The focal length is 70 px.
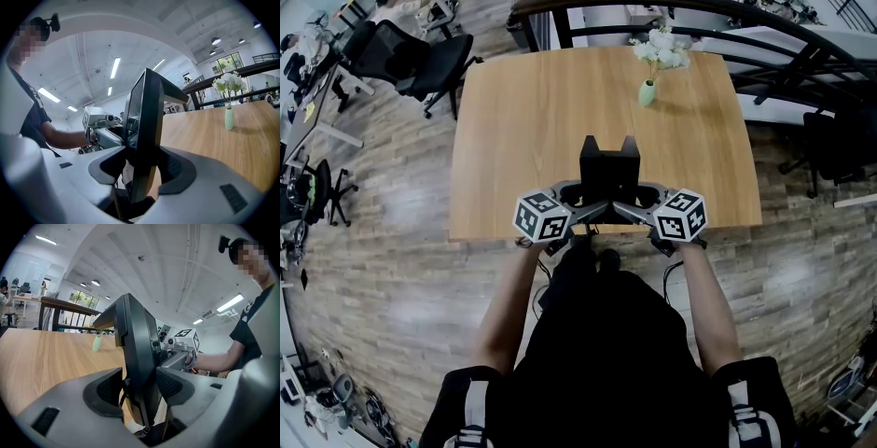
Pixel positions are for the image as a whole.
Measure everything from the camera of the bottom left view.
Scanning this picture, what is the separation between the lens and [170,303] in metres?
4.238

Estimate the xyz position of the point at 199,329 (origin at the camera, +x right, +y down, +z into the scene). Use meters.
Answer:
(4.776, -0.491, 4.231)

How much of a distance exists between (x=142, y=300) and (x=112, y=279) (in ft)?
9.782

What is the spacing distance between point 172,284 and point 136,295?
3453 mm

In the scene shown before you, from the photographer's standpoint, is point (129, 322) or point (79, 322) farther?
point (79, 322)

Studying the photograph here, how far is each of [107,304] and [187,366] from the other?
26.775 ft

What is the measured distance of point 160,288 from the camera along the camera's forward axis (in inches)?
128.34

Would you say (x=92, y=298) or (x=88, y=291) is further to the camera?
(x=92, y=298)

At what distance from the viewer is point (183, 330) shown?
20.8 cm

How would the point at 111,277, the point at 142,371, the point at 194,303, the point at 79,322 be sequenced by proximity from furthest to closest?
1. the point at 79,322
2. the point at 111,277
3. the point at 194,303
4. the point at 142,371

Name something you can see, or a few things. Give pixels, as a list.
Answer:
- coiled cord (144, 433)

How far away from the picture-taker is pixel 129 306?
9.7 centimetres

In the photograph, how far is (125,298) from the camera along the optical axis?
0.329ft

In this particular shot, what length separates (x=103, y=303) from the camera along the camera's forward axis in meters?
6.283

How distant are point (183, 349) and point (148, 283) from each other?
4447mm

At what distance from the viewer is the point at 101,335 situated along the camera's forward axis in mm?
766

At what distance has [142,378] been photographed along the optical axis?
0.084m

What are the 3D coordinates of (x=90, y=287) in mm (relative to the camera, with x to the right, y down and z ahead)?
(-4484, -4468, 4414)
